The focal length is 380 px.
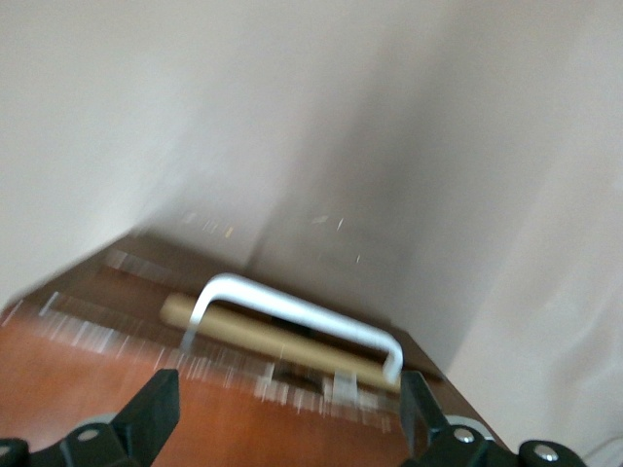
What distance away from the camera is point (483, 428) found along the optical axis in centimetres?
24.9

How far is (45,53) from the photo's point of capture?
1.151 feet

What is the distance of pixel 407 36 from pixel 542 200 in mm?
257

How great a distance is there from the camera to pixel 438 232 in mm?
451

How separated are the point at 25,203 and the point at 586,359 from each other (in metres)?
0.714

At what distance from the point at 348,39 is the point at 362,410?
351 mm

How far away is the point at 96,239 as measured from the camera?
15.39 inches

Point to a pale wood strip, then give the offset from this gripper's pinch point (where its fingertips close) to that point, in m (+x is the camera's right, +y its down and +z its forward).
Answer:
(244, 332), offset (-0.037, 0.002, 0.092)

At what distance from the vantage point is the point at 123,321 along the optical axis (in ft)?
0.724

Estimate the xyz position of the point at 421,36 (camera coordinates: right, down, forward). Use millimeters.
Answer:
(115, -216, 401)

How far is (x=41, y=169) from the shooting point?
1.213 ft

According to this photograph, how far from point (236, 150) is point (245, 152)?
0.010 metres

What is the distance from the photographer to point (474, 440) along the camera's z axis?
100mm

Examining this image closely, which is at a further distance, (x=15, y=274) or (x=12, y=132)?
(x=15, y=274)

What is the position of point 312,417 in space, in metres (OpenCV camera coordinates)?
(-0.001, 0.112, 0.232)

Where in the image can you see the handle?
(292, 317)

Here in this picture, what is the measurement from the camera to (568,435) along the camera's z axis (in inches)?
21.45

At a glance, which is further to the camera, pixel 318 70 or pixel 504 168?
pixel 504 168

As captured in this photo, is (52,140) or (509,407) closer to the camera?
(52,140)
